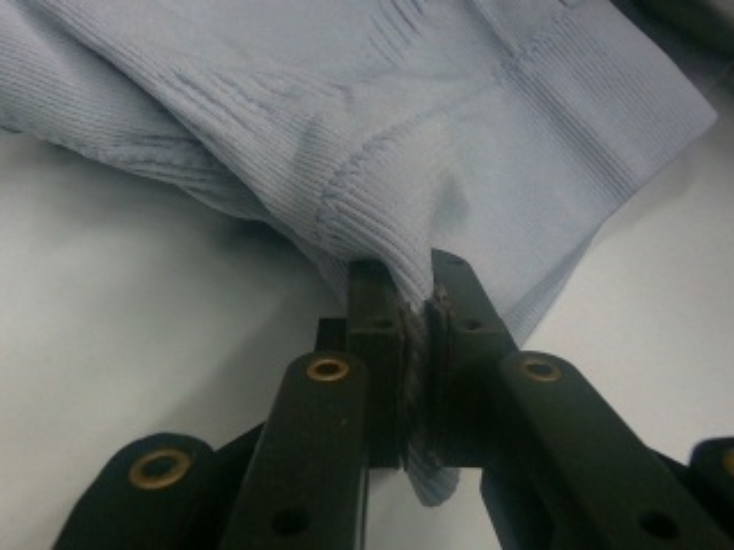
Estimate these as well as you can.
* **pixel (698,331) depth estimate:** 6.2 in.
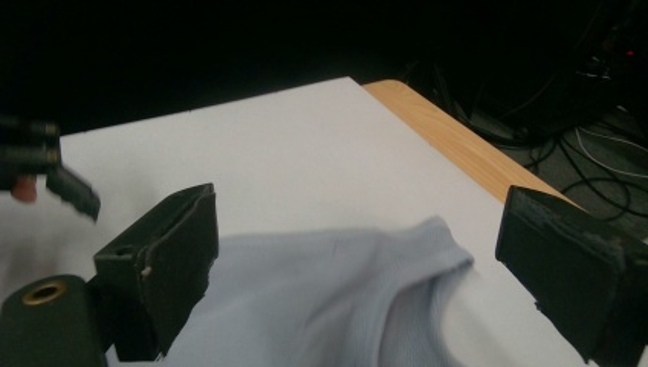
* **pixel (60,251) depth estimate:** 11.0 in.
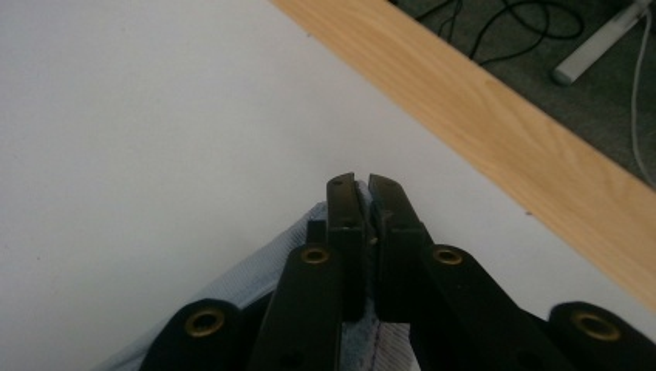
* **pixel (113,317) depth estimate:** 6.7 in.
